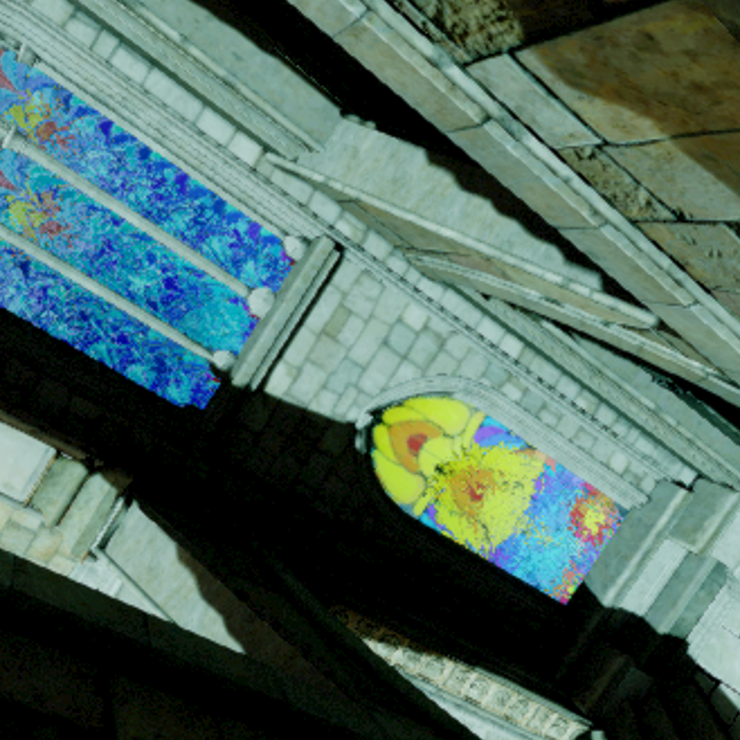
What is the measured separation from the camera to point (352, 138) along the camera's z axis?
6983 millimetres

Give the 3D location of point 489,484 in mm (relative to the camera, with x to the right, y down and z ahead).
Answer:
(2461, 2535, 16492)

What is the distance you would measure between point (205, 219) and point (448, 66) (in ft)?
42.1

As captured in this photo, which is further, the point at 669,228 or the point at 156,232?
the point at 156,232

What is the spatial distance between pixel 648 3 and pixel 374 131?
4440 millimetres

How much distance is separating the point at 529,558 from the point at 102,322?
33.9 ft

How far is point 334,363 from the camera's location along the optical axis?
27.1ft

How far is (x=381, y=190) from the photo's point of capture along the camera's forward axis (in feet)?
22.1

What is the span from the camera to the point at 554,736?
10.1 m

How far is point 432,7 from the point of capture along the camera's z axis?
11.0ft

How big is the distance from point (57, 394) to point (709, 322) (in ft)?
18.2

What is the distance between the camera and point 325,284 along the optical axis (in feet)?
26.3

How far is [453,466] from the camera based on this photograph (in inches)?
684

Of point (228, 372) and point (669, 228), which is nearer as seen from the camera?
point (669, 228)

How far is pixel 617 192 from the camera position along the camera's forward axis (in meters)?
4.10

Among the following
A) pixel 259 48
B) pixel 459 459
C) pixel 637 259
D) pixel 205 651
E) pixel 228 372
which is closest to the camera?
pixel 205 651

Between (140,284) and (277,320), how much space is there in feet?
27.7

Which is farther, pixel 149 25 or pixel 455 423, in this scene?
pixel 455 423

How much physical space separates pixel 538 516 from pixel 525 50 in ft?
42.5

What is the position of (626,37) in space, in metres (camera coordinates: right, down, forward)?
(0.90, -1.21, 2.91)

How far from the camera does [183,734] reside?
11.4ft

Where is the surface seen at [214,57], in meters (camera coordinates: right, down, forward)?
(-1.43, -2.82, 6.44)

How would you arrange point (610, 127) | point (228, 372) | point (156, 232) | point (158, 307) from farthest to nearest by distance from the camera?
1. point (158, 307)
2. point (228, 372)
3. point (156, 232)
4. point (610, 127)
